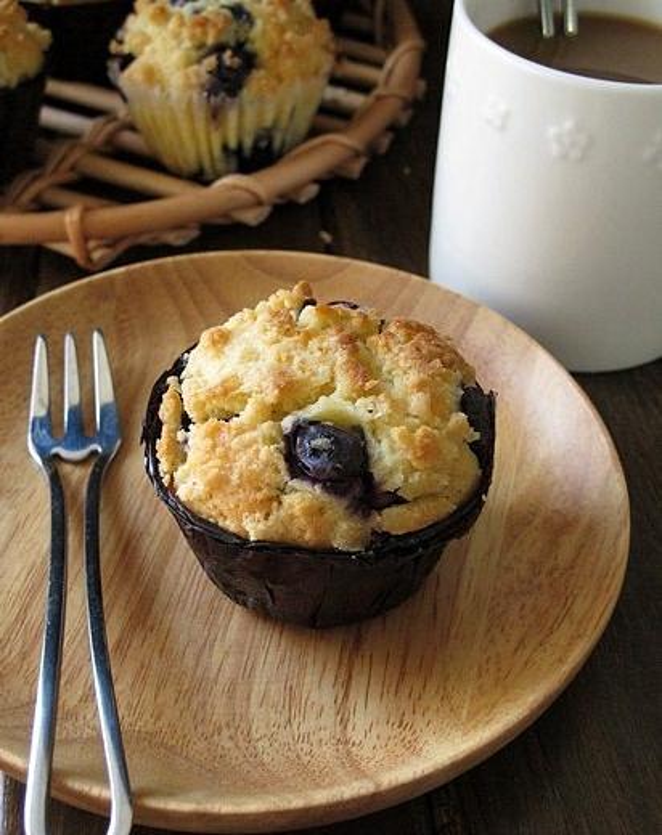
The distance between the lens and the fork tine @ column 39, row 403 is 41 cm.
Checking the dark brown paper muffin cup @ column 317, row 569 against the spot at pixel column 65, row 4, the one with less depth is the dark brown paper muffin cup @ column 317, row 569.
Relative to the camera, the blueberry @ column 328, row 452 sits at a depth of 34 cm.
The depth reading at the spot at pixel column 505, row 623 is 36 cm.
